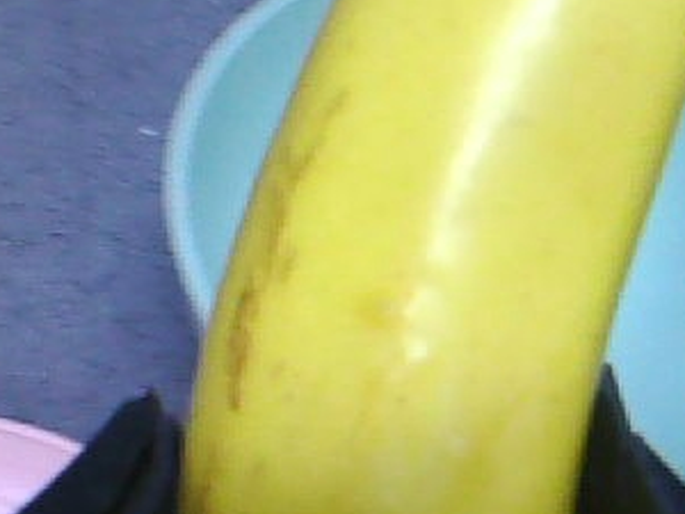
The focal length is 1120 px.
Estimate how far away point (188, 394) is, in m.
0.348
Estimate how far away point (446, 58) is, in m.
0.102
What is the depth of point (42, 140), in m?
0.400
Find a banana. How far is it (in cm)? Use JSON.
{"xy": [407, 332], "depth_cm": 9.7}
